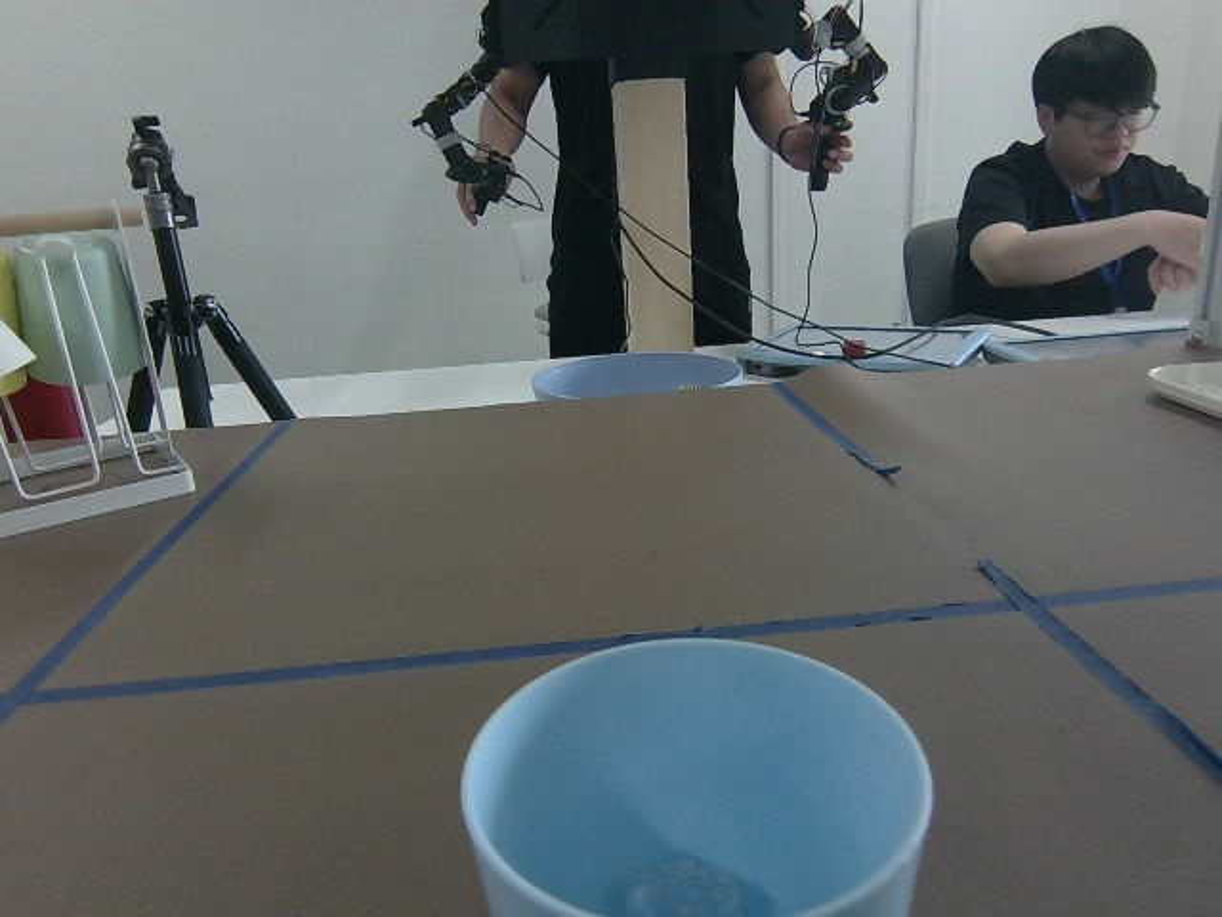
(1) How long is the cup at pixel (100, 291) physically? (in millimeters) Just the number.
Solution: 90
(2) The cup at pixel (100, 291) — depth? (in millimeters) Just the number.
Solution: 545
